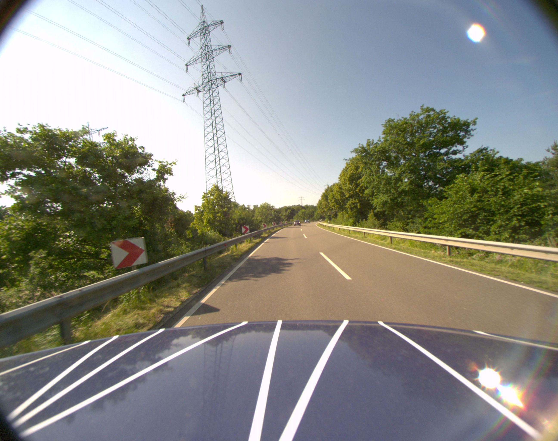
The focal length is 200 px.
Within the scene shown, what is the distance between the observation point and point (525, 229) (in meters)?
8.22

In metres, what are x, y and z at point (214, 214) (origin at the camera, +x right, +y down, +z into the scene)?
(-6.16, -0.76, 18.42)

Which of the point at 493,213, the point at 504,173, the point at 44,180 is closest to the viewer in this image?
the point at 44,180

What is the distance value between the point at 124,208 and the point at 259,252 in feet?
19.2

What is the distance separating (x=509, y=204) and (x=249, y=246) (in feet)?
41.4

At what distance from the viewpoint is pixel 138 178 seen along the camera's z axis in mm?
8368

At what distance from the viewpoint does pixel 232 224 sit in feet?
70.7

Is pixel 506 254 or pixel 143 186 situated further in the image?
pixel 143 186

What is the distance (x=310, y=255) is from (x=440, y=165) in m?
9.86

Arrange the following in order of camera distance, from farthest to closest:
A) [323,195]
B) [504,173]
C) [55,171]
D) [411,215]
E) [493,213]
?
[323,195] → [411,215] → [504,173] → [493,213] → [55,171]

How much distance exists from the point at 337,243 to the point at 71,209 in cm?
1297

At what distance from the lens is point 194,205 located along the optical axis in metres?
19.2

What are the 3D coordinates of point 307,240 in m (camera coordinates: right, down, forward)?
(2.22, 1.41, 15.58)

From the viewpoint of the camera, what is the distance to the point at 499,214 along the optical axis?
8.39 m

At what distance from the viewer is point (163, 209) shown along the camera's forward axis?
8587 mm

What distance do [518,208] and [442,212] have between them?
8.37 ft

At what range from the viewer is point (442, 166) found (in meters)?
11.5

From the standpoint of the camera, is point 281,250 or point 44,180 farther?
point 281,250

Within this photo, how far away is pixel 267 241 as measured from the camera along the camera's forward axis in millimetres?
15726

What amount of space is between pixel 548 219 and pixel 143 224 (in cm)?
1591

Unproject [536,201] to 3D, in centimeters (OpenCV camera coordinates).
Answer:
(1012, -84, 774)

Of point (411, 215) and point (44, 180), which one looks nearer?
point (44, 180)

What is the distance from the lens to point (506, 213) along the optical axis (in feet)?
26.7
